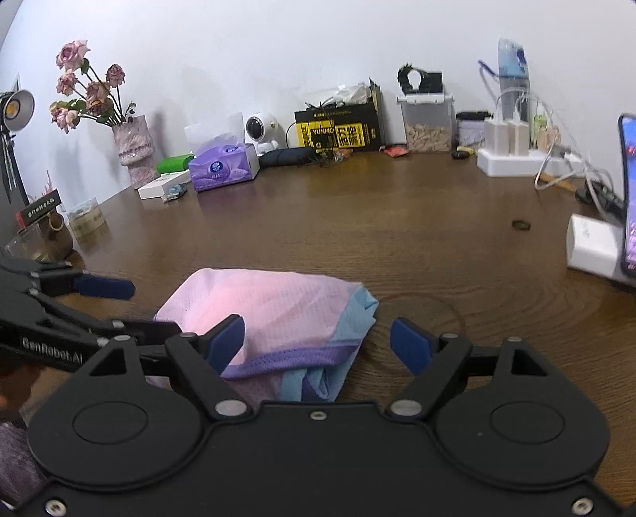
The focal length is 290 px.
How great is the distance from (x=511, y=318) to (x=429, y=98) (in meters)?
0.465

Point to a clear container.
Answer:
(427,123)

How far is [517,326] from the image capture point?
6.53 inches

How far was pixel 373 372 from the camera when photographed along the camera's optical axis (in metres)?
0.167

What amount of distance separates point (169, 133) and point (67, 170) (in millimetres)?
1020

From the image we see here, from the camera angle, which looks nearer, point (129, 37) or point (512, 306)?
point (512, 306)

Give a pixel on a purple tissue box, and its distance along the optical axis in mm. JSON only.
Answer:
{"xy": [222, 167], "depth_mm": 558}

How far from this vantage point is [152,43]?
2.248ft

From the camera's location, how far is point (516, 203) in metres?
0.314

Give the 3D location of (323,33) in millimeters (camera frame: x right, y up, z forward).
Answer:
(12, 507, 564)

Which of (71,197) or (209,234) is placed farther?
(71,197)

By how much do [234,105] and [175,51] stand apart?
0.967ft

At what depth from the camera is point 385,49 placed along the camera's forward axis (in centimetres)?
54.4

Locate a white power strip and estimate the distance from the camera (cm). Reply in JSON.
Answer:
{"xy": [516, 162], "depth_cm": 37.8}

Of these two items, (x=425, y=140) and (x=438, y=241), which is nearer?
(x=438, y=241)

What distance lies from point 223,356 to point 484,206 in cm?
33.7

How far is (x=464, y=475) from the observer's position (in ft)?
0.113

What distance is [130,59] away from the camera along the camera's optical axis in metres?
0.739

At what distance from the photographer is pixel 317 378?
121 mm

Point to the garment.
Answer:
(270, 302)

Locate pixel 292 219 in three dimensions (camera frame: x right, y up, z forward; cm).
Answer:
(-3.3, 3.9, 37.8)
